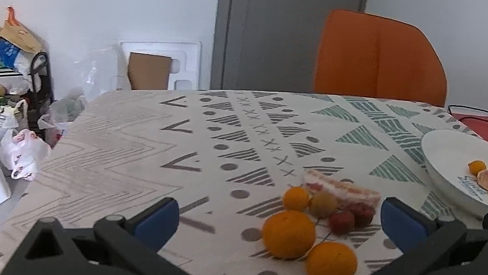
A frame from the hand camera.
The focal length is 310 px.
Which way must the camera pan, left or right, for the white plate at pixel (x=448, y=152) to leave the frame without ever passing the middle?
left
With the gripper at the image centre, which of its sides is less likely to bump the yellow-brown fruit at pixel (x=322, y=202), right or left?
left
Is more or less of the white plate at pixel (x=448, y=152) found on the photo's left half than on its right half?
less
